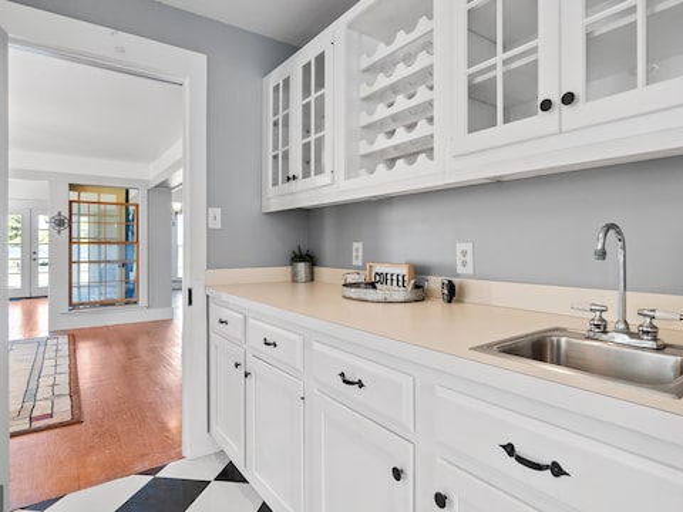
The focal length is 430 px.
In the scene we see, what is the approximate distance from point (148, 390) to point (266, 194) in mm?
1965

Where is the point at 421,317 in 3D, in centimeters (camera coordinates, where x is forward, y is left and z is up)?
(131, -25, -19)

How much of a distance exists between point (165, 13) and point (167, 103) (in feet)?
6.32

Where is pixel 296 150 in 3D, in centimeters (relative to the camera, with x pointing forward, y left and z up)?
(219, 22, 54)

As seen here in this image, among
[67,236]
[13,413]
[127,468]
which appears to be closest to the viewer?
[127,468]

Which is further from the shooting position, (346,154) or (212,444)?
(212,444)

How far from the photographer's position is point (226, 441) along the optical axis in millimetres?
2067

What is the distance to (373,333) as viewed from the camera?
1089mm

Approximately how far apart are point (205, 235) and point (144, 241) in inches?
201

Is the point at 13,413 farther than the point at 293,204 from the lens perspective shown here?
Yes

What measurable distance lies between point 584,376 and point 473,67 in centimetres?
97

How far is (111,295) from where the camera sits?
6.98 m

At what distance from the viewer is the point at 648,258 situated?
1.14m

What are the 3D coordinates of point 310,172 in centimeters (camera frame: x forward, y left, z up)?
(209, 14, 40)

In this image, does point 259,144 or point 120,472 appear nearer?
point 120,472

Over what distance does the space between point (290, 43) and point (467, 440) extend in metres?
2.48

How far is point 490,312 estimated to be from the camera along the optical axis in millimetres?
1406

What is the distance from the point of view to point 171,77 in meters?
2.28

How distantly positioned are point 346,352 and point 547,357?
0.54m

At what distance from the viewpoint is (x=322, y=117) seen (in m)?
2.02

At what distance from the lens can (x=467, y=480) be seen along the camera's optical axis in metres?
0.85

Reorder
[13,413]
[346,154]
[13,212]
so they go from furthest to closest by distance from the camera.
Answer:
[13,212] → [13,413] → [346,154]

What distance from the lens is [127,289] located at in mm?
7051
